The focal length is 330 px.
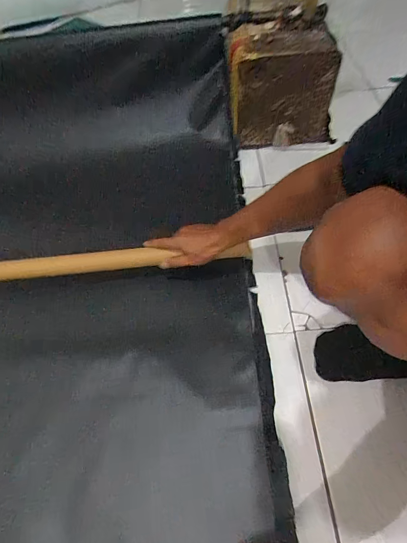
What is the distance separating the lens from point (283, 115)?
842mm

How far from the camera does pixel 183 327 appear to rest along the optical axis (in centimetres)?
64.0

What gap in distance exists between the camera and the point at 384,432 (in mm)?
525

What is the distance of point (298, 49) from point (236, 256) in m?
0.507

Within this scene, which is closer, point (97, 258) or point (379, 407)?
point (379, 407)

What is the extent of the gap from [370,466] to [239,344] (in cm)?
27.3

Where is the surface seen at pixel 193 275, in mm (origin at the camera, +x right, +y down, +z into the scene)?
(-21, 8, 675)

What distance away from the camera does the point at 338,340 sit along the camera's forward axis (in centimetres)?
60.1

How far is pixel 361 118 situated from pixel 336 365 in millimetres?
910

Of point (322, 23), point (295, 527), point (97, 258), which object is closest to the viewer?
point (295, 527)

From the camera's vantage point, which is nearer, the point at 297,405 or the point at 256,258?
the point at 297,405

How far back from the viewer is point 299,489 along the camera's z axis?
49.2 cm

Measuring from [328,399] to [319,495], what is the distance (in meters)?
0.139

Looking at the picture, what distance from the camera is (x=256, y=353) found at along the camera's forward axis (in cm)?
60.7

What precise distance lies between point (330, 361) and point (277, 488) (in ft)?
0.723

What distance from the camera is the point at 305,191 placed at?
527 mm

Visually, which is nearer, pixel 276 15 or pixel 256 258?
pixel 256 258

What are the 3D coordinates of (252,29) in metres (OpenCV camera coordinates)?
(0.115, -0.566, 0.772)

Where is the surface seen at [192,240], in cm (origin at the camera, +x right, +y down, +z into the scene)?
(-2.2, -5.8, 62.6)

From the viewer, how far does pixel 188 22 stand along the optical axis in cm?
81.6

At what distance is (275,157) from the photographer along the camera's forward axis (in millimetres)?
919

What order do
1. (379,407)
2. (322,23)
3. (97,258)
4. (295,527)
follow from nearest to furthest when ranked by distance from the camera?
(295,527) → (379,407) → (97,258) → (322,23)

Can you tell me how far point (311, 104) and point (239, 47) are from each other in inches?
8.61
